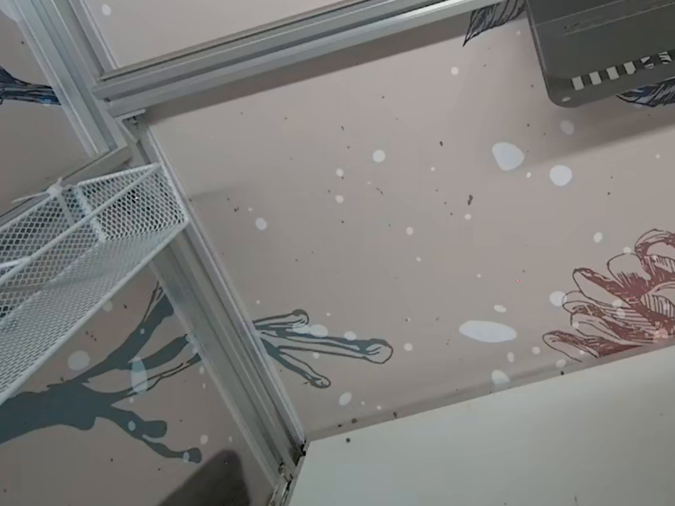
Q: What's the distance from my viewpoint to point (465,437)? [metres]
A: 0.636
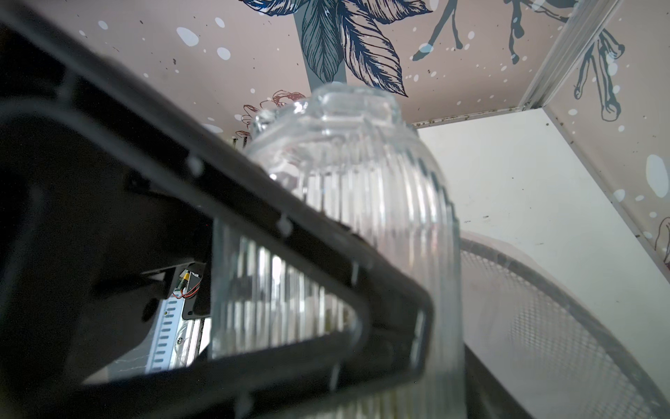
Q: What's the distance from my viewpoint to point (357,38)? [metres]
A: 0.460
